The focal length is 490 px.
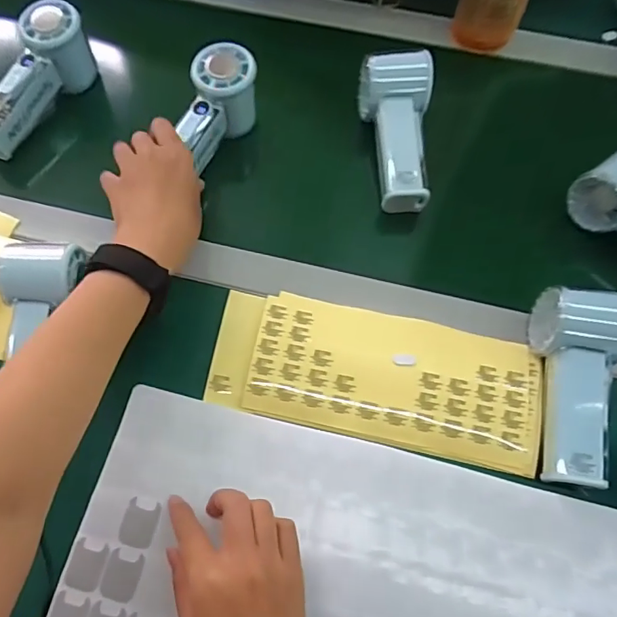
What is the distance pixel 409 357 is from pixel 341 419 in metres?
0.076

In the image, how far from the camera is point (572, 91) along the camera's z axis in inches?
30.38

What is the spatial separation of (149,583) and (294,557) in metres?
0.108

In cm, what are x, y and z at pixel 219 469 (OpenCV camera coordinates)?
(-6.8, 12.4, 35.2)

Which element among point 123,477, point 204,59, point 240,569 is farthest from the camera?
point 204,59

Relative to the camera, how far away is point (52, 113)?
0.517 m

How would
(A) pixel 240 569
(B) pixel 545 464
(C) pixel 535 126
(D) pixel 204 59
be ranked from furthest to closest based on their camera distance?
1. (C) pixel 535 126
2. (D) pixel 204 59
3. (B) pixel 545 464
4. (A) pixel 240 569

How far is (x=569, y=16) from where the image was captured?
25.07 inches

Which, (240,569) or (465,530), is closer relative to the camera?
(240,569)

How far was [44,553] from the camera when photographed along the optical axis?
308mm

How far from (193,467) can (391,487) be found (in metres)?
0.149

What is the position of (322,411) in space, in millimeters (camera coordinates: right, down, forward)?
(9, 84, 381)

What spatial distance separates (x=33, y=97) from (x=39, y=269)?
0.711 ft

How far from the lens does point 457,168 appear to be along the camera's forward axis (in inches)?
36.06

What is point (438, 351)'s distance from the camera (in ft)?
1.354

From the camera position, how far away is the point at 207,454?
35.7 centimetres

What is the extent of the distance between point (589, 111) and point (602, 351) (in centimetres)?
48.8

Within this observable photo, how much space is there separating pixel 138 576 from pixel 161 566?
1.7 cm

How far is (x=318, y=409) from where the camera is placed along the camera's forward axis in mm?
382

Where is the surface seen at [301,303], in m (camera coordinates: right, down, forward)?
(-0.008, 0.000, 0.426)

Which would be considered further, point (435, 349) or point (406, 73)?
point (406, 73)

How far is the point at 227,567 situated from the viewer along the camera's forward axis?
0.861 ft

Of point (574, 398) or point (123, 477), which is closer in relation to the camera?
point (123, 477)
